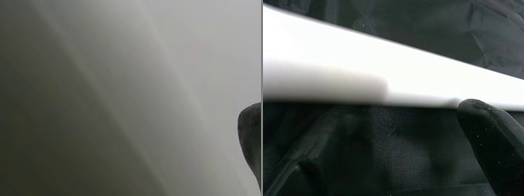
More than 50 mm between the camera and the pale tube at (64, 114)?
(1) Yes
(2) No
Answer: (1) Yes
Quick check: how far is the spot at pixel (32, 138) from the pale tube at (64, 114)? A rough figure will do.
Answer: 9 mm.
Distance of the spot at pixel (32, 138) from the lens?
(1) 37 mm
(2) 117 mm
(3) 66 mm
Answer: (3) 66 mm
Distance of the spot at pixel (83, 28) from the lens?
(1) 43 mm
(2) 63 mm
(3) 30 mm
Answer: (2) 63 mm
How far off is the spot at pixel (154, 128) from whoever took this picture?
(1) 79 mm
(2) 37 mm
(3) 17 mm
Answer: (1) 79 mm
